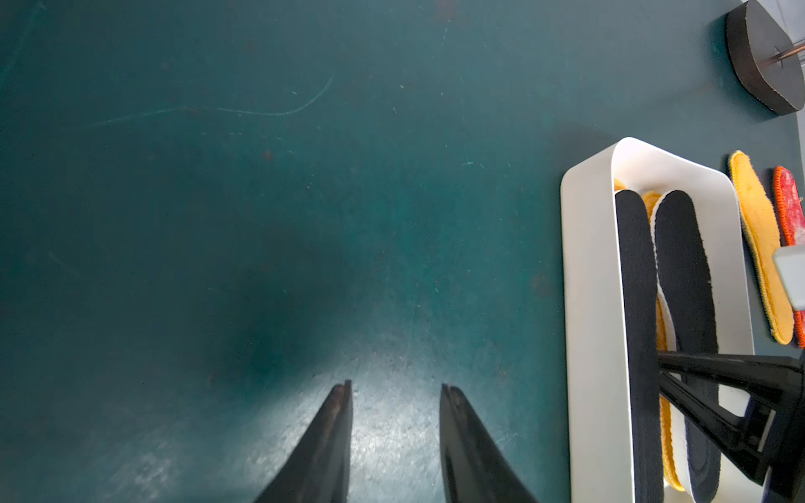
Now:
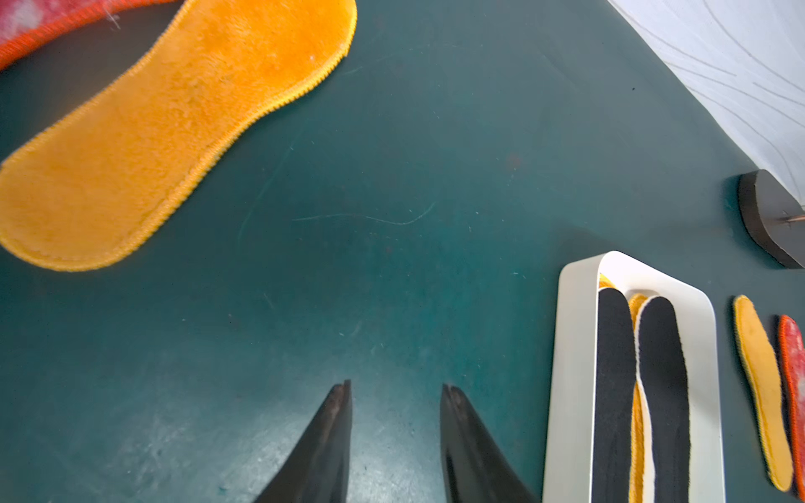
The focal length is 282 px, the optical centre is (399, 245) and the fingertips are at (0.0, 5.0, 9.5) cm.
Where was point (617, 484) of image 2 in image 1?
[647, 402]
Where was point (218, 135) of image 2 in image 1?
out of view
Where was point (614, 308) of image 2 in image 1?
[630, 215]
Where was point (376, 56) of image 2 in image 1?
out of view
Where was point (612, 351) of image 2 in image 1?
[632, 266]
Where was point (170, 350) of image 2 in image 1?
out of view
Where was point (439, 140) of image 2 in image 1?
out of view
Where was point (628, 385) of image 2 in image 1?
[650, 298]
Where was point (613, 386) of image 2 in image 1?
[635, 301]
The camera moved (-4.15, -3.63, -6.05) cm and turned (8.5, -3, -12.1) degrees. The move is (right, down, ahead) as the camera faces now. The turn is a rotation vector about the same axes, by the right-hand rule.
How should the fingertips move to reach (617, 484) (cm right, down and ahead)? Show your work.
Match in image 1: (647, 402)
Lens distortion: small, but non-square pixels can throw off triangulation
Depth by eye ≈ 22.3 cm
Right of the camera ≈ 17.3 cm
Down from the camera ≈ 17.8 cm
Offset = (right, down, depth) - fingertips = (17.3, 17.8, 22.3) - (0.0, 5.0, 9.5) = (17.3, 12.8, 12.8) cm
If I closed now, would that point be between the fingertips? no
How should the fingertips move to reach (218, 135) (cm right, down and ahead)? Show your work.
Match in image 1: out of view, so can't triangulate
Depth by eye ≈ 16.0 cm
Right of the camera ≈ -10.3 cm
Down from the camera ≈ -5.8 cm
Offset = (right, down, depth) - fingertips = (-10.3, -5.8, 16.0) - (0.0, 5.0, 9.5) = (-10.3, -10.8, 6.5) cm
If I closed now, would that point be between the fingertips? no
